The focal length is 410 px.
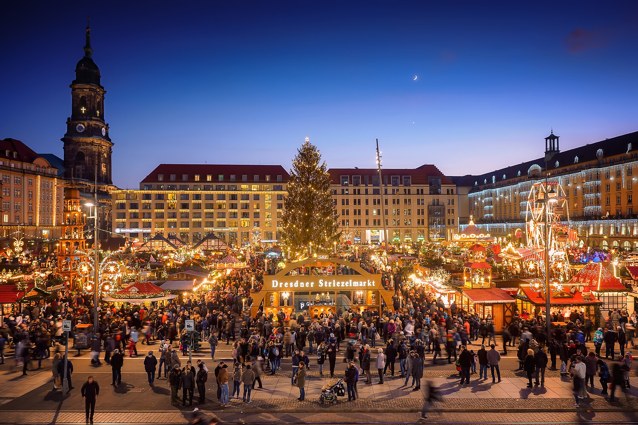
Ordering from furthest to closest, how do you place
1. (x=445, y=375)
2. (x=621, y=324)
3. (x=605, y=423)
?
(x=621, y=324) > (x=445, y=375) > (x=605, y=423)

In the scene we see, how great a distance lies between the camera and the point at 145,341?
21203 mm

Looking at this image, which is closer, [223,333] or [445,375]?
[445,375]

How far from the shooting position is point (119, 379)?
1463 centimetres

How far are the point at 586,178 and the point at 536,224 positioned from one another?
51.7 metres

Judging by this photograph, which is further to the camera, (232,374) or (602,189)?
(602,189)

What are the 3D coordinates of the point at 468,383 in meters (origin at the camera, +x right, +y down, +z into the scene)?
(5.19, 5.94, 14.34)

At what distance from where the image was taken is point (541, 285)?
70.3ft

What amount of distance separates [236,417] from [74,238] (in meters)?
25.0

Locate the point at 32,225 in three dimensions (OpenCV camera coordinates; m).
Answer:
(-48.72, 2.28, 70.50)

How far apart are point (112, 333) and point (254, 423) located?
10322 millimetres

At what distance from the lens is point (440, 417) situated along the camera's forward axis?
11.8 m

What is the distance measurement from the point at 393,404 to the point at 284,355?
6.83m

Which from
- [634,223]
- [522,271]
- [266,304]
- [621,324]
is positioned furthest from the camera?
[634,223]

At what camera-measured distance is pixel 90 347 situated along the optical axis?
64.4ft

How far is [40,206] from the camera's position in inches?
2928

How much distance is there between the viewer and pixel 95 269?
64.7 ft

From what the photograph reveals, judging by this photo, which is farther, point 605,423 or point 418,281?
point 418,281

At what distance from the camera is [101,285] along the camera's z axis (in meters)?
24.2

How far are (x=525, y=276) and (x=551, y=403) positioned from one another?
18.7 m

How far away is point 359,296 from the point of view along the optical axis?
80.6 ft

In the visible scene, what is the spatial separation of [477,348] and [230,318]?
12.2m

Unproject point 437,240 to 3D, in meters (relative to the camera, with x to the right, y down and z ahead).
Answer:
(20.78, 4.89, 72.62)
